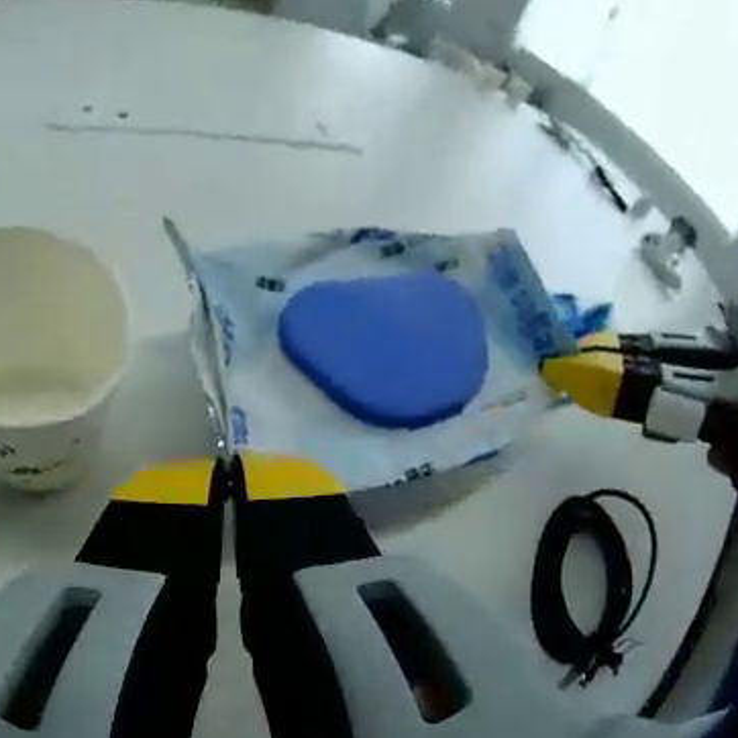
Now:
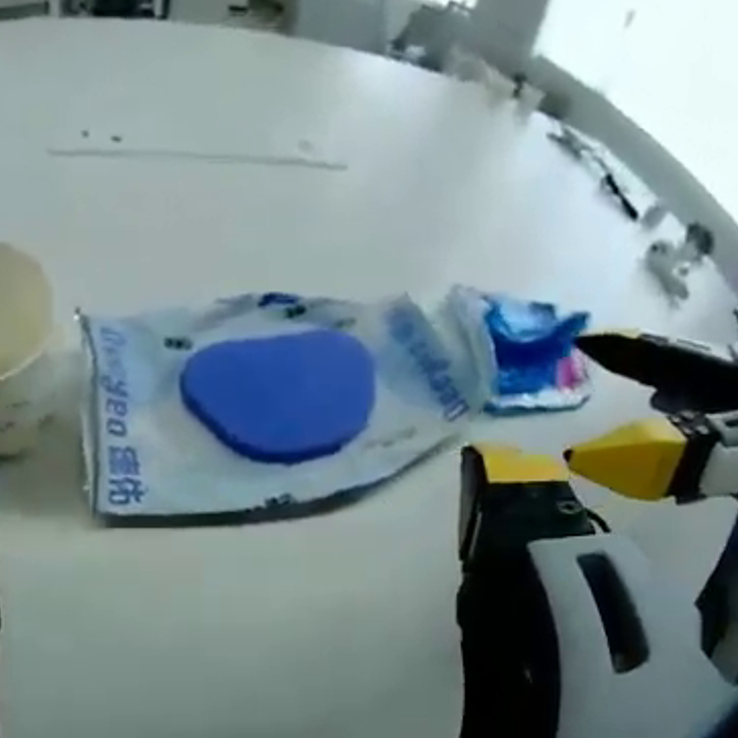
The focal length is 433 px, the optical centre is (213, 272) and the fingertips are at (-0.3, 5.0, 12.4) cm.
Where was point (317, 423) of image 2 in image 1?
[435, 379]
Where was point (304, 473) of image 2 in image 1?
[431, 440]
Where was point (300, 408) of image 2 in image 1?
[417, 362]
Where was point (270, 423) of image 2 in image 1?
[387, 378]
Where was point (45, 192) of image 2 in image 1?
[52, 171]
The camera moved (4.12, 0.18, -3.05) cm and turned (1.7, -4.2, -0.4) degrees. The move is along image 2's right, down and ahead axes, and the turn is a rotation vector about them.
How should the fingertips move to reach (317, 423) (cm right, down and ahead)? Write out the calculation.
In image 1: (435, 379)
Lens distortion: too large to triangulate
Depth ≈ 20.4 cm
Right of the camera ≈ 5.2 cm
Down from the camera ≈ 7.5 cm
Offset = (right, down, depth) - fingertips = (5.2, 7.5, 20.4) - (-0.3, 5.0, 12.4) = (5.5, 2.5, 8.0) cm
Would the fingertips close on that exact spot? no
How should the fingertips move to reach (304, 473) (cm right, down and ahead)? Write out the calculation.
In image 1: (431, 440)
Lens distortion: too large to triangulate
Depth ≈ 18.6 cm
Right of the camera ≈ 4.3 cm
Down from the camera ≈ 9.5 cm
Offset = (right, down, depth) - fingertips = (4.3, 9.5, 18.6) - (-0.3, 5.0, 12.4) = (4.6, 4.5, 6.2) cm
Would the fingertips close on that exact spot? no
